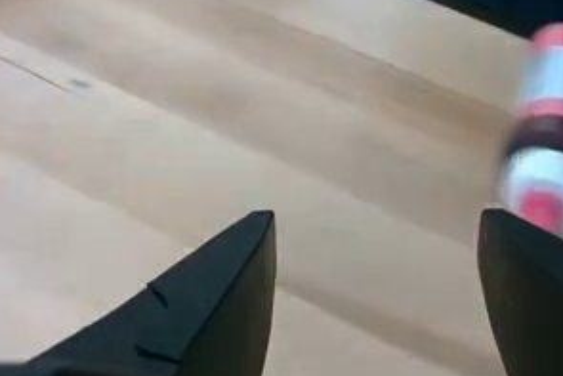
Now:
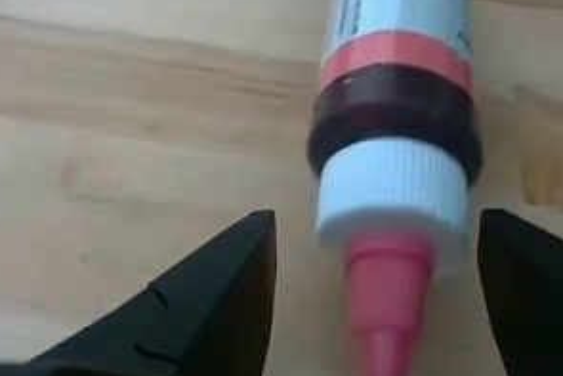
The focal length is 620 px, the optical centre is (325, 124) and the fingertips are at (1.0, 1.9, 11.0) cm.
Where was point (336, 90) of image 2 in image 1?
[527, 119]
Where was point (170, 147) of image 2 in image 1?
[418, 134]
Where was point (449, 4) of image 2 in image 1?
out of view
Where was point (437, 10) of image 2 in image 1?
out of view
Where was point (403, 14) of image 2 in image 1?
out of view
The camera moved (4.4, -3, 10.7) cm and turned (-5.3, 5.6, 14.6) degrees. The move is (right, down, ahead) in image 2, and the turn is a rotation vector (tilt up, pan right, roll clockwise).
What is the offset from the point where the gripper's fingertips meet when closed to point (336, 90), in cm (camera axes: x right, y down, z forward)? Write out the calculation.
Same point in image 1: (527, 119)
Lens distortion: small
With the camera's turn undone = (527, 119) rotated by (5.3, -5.6, -14.6) degrees = (449, 20)
Disparity in x = 449 - 336 = 113 px
Pixels from centre = 449 - 325 = 124 px
Depth = (focal length × move right - pixels from centre × move ahead) / disparity = (620 × 4.4 - 124 × 10.7) / 113 = (2728 - 1326.8) / 113 = 1401.2 / 113 = 12.4 cm
Right of the camera = (x - centre x) × depth / focal length = (336 - 325) × 12.4 / 620 = 0.2 cm
Down from the camera = (y - centre y) × depth / focal length = (90 - 124) × 12.4 / 620 = -0.7 cm
From the fingertips = (right, down, depth) - fingertips = (0.2, -0.7, 12.4) - (1.0, 1.9, 11.0) = (-0.8, -2.6, 1.4) cm
Is that point where the fingertips would close? no
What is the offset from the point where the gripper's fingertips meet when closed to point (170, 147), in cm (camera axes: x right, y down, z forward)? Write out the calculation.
Same point in image 1: (418, 134)
Lens distortion: small
With the camera's turn undone = (418, 134) rotated by (5.3, -5.6, -14.6) degrees = (350, 61)
Disparity in x = 350 - 170 = 180 px
Pixels from centre = 350 - 325 = 25 px
Depth = (focal length × move right - pixels from centre × move ahead) / disparity = (620 × 4.4 - 25 × 10.7) / 180 = (2728 - 267.5) / 180 = 2460.5 / 180 = 13.7 cm
Right of the camera = (x - centre x) × depth / focal length = (170 - 325) × 13.7 / 620 = -3.4 cm
Down from the camera = (y - centre y) × depth / focal length = (147 - 124) × 13.7 / 620 = 0.5 cm
From the fingertips = (right, down, depth) - fingertips = (-3.4, 0.5, 13.7) - (1.0, 1.9, 11.0) = (-4.4, -1.4, 2.7) cm
Is that point where the fingertips would close? no
